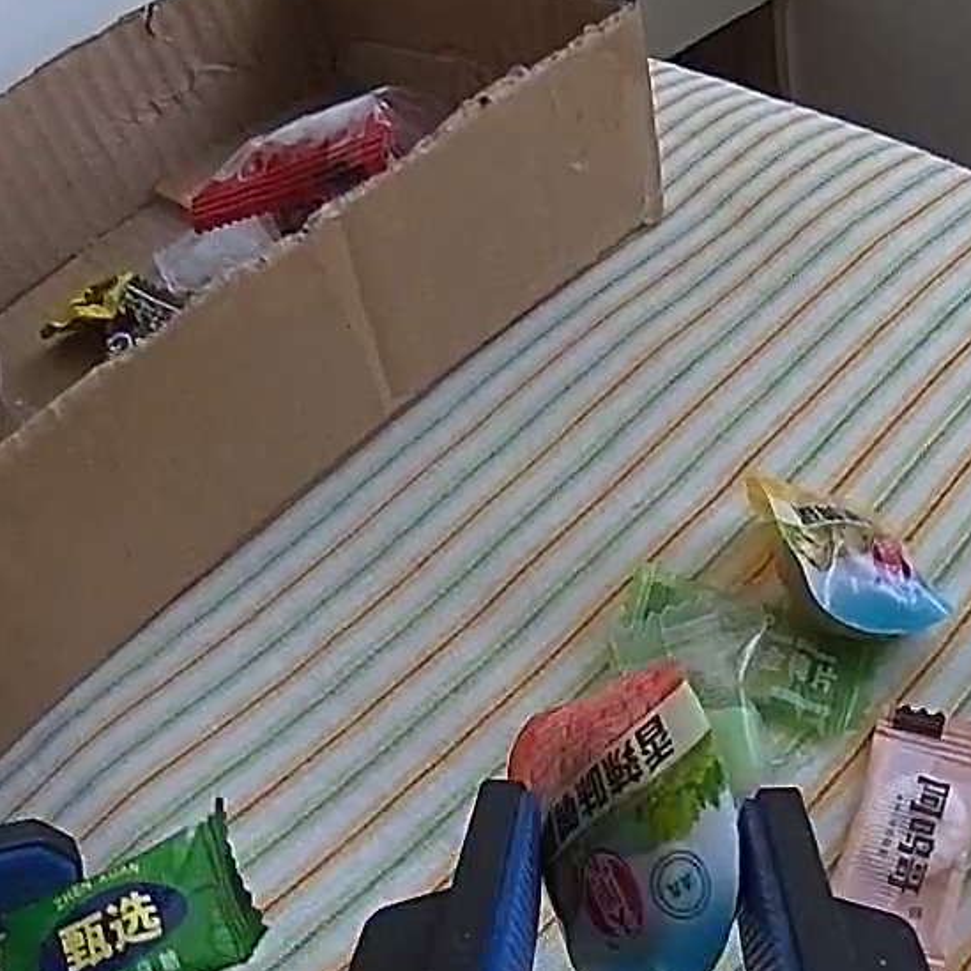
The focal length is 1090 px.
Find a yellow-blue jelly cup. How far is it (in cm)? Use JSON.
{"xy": [841, 556], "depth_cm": 18.0}
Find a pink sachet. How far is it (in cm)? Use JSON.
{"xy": [922, 823], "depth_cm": 16.7}
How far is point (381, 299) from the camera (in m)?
0.220
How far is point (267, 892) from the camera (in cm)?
17.5
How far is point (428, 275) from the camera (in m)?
0.227
